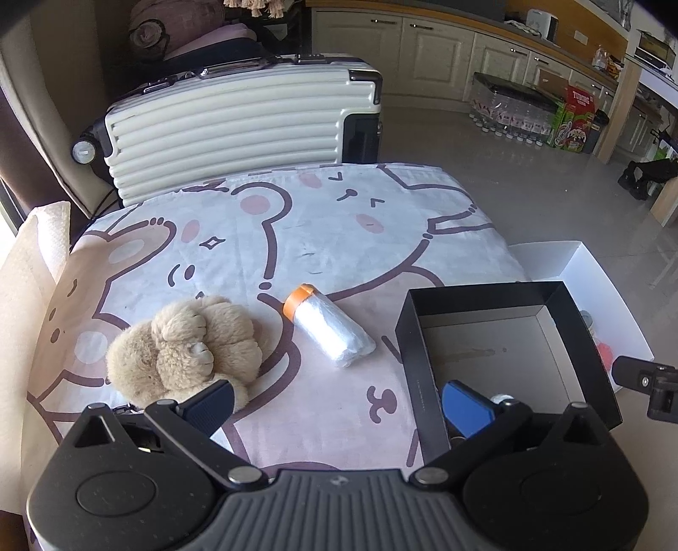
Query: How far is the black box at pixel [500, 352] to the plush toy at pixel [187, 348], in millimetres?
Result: about 318 mm
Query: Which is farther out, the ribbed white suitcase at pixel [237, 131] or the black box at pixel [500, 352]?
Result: the ribbed white suitcase
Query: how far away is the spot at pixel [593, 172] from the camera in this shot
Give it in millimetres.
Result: about 1082 mm
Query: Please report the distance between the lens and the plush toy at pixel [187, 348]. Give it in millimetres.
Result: about 243 mm
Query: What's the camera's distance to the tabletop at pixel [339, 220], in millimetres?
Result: about 436 mm
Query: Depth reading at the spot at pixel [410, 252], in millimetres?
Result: about 402 mm
